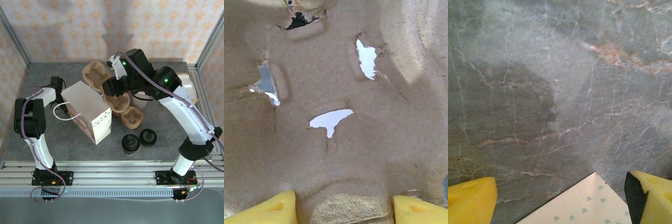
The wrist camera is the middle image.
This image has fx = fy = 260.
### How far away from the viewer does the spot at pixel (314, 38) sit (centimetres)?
About 11.9 cm from the camera.

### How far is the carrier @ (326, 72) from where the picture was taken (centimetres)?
Around 11.9 cm.

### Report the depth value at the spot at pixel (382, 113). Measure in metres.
The camera is 0.109 m from the spot at pixel (382, 113).

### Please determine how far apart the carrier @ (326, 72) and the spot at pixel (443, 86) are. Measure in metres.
I'd say 0.054 m.

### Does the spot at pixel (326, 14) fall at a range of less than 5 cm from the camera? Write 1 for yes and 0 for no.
0

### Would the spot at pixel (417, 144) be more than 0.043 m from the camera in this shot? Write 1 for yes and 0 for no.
1

